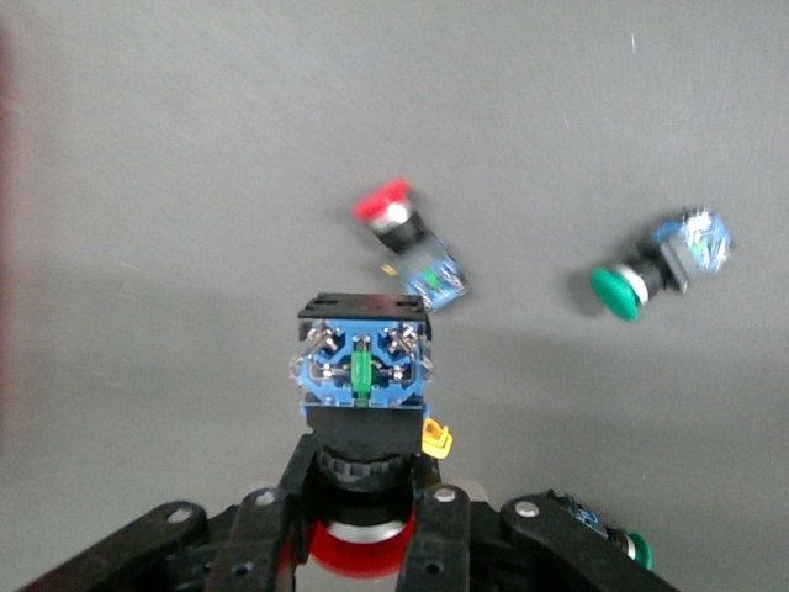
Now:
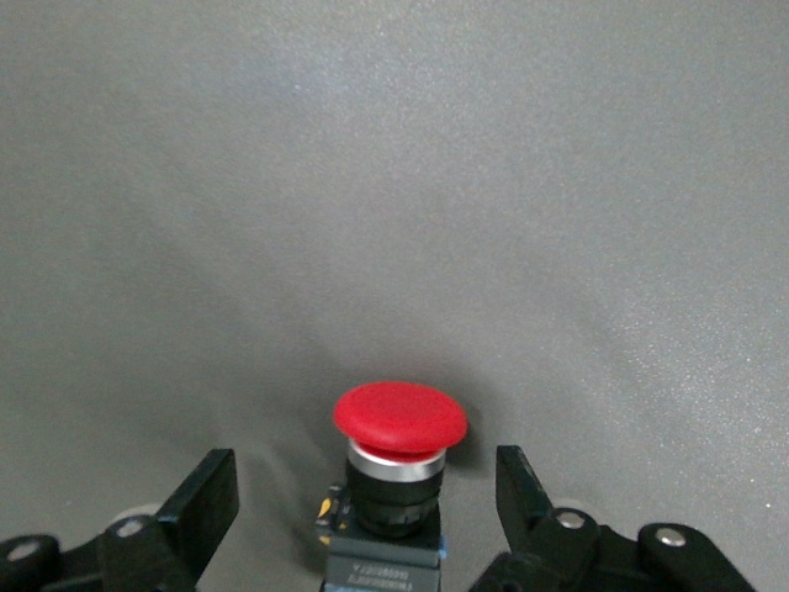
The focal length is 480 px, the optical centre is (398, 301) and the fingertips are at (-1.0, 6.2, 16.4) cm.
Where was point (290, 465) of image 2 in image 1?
[366, 270]
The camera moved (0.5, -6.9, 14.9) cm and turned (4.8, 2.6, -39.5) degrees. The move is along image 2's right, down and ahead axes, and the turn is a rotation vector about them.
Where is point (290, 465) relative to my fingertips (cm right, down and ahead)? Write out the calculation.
Match in image 1: (366, 270)
Lens distortion: small
With the camera's turn undone = (366, 270) rotated by (-4.8, -2.6, 39.5) degrees = (360, 287)
Disparity in y = 287 - 465 = -178 px
Pixels from centre = 287 - 301 = -14 px
Depth = (focal length * move down - pixels from centre * move ahead) / disparity = (480 * (-6.9) - (-14) * 14.9) / (-178) = (-3312 - (-208.6)) / (-178) = -3103.4 / (-178) = 17.4 cm
Right of the camera = (x - centre x) * depth / focal length = (290 - 398) * 17.4 / 480 = -3.9 cm
Down from the camera = (y - centre y) * depth / focal length = (465 - 301) * 17.4 / 480 = 5.9 cm
From the fingertips = (right, down, depth) - fingertips = (-3.9, 5.9, 17.4) - (-1.0, 6.2, 16.4) = (-2.9, -0.3, 1.0) cm
Between the fingers? maybe
